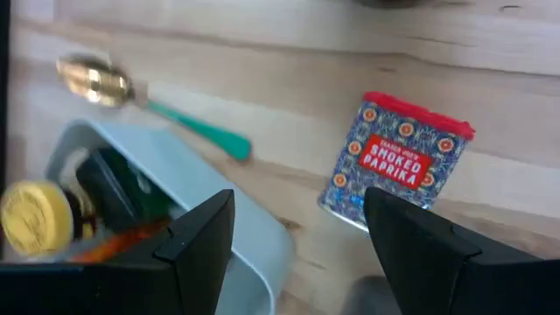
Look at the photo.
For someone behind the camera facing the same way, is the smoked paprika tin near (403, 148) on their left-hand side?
No.
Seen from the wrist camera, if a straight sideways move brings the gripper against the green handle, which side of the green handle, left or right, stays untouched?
Left.
